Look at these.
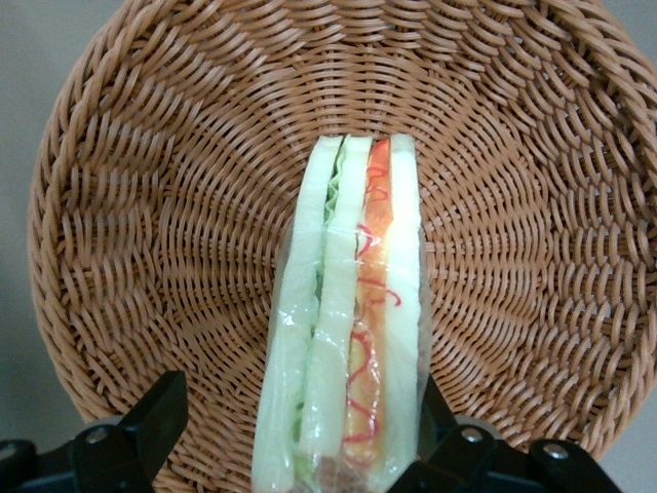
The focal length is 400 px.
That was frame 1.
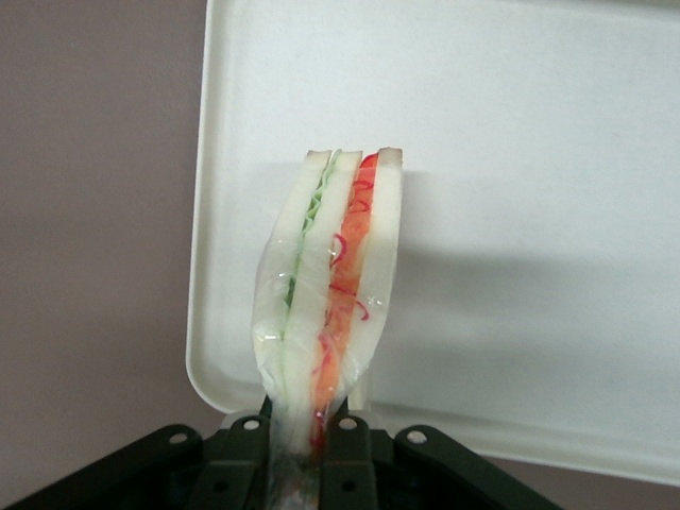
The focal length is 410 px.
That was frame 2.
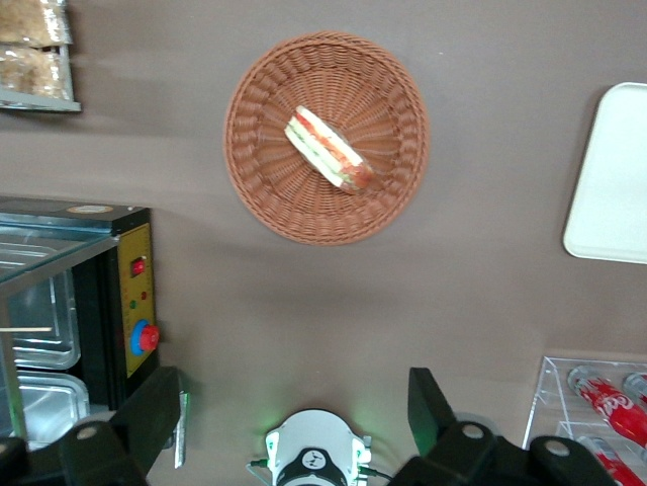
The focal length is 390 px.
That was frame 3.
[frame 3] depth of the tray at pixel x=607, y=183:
60.8 cm
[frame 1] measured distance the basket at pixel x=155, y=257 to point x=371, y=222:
13.0 cm
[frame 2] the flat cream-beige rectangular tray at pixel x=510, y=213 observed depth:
23.4 cm
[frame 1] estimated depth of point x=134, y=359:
20.7 cm
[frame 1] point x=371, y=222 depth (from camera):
15.3 cm
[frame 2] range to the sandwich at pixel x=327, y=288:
14.8 cm
